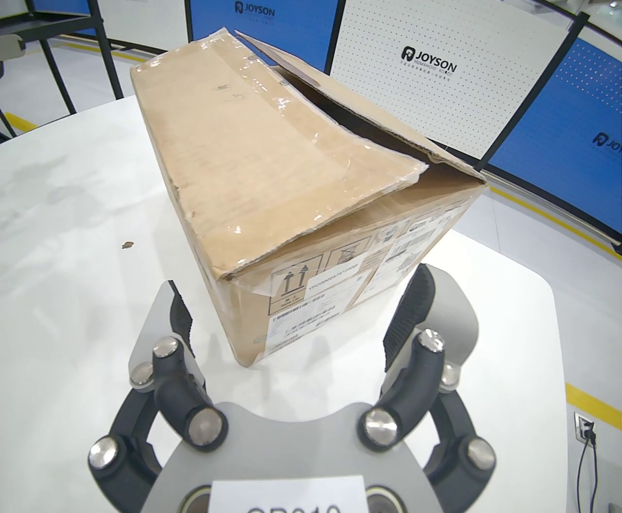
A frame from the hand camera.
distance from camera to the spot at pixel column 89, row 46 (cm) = 244.4
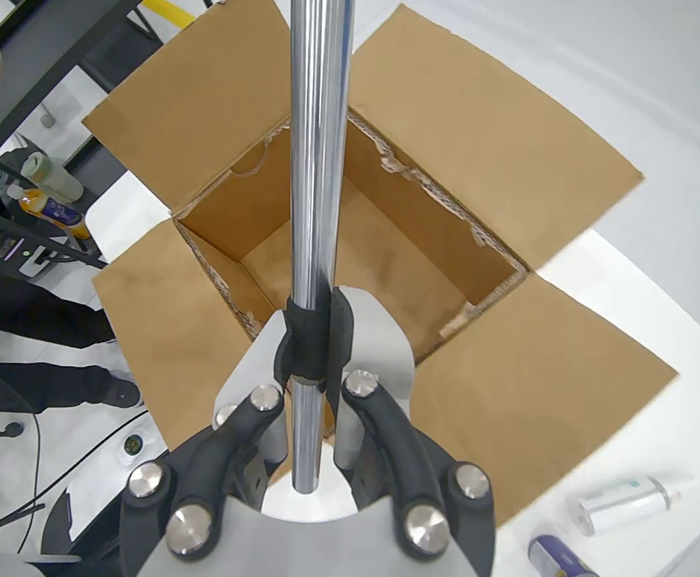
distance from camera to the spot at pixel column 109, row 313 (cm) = 32.5
